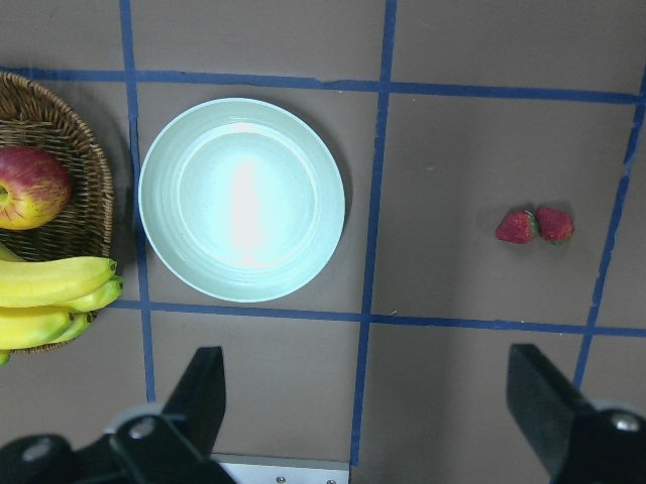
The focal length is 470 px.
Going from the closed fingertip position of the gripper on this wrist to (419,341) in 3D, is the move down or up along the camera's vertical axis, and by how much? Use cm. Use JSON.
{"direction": "down", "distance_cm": 7.1}

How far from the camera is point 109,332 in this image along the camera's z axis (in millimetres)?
524

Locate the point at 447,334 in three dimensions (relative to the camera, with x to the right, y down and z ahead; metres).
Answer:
(0.126, 0.101, 0.512)

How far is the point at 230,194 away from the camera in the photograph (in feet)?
1.530

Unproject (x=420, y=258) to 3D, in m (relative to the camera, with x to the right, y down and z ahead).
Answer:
(0.092, 0.019, 0.488)

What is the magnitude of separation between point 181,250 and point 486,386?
0.363 metres

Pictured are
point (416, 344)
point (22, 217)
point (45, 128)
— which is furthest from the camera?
point (416, 344)

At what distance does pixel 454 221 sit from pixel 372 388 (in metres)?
0.210

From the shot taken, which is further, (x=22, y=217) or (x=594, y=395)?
(x=594, y=395)

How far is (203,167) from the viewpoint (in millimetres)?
459

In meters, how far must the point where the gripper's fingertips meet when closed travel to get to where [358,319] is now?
0.354

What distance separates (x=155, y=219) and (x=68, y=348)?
0.203 m

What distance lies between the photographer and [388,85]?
0.439 metres

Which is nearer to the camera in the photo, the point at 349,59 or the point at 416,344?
the point at 349,59

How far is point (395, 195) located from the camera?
0.469 meters

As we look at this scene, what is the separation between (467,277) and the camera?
0.492m

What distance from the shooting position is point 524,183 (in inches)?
18.20

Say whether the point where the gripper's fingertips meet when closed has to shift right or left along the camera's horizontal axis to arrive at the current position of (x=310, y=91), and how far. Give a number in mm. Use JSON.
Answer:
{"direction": "left", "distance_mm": 31}

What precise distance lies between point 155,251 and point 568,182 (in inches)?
16.06

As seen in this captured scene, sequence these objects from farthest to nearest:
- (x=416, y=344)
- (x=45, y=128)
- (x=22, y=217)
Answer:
(x=416, y=344) > (x=45, y=128) > (x=22, y=217)

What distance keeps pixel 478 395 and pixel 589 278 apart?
0.175 meters

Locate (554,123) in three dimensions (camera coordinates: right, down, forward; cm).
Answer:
(21.1, -11.1, 44.5)

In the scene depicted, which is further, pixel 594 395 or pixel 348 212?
pixel 594 395

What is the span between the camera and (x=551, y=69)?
0.431m

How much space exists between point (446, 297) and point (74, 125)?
15.63 inches

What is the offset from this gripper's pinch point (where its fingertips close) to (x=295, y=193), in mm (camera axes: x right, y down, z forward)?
(-47, -85, 304)

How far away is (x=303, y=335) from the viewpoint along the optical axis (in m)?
0.517
